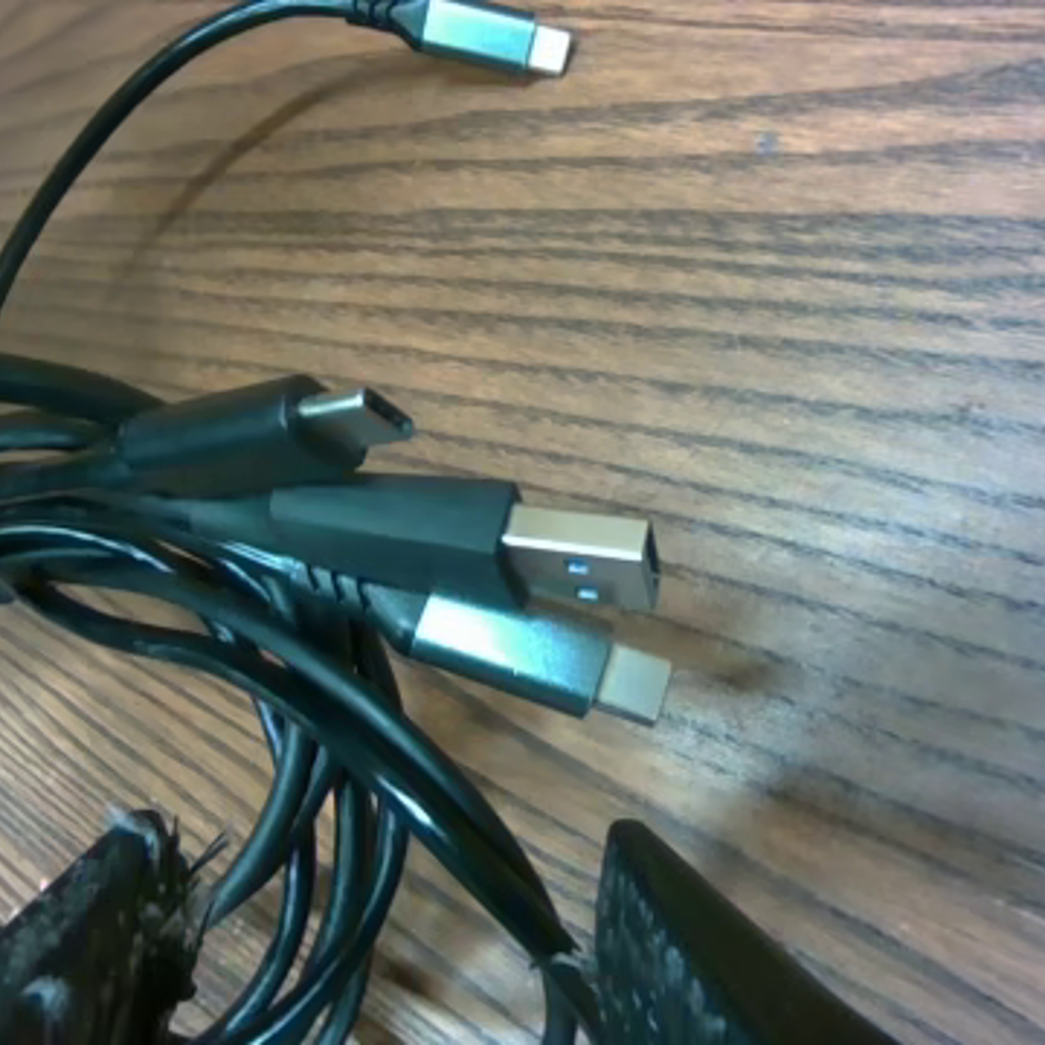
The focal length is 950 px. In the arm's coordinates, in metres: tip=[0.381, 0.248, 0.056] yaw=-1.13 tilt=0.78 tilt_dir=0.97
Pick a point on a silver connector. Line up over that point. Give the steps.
Silver connector: pixel (582, 555)
Spot straight below the gripper: (465, 847)
Offset right in the image ≈ 0.021 m
Offset up in the image ≈ 0.029 m
Image right, in the arm's axes = (cos(yaw), sin(yaw)) = (cos(-1.13), sin(-1.13)) = (0.427, -0.904)
Image up, in the arm's axes = (-sin(yaw), cos(yaw)) = (0.904, 0.427)
Move = offset right × image right + offset up × image up = 0.021 × (0.427, -0.904) + 0.029 × (0.904, 0.427) = (0.035, -0.007) m
Goal = tip + move = (0.381, 0.248) + (0.035, -0.007) = (0.416, 0.241) m
Distance to move = √(0.035² + (-0.007)²) = 0.036 m
Lined up already (within 0.02 m)? 0.036 ≥ 0.02, so no
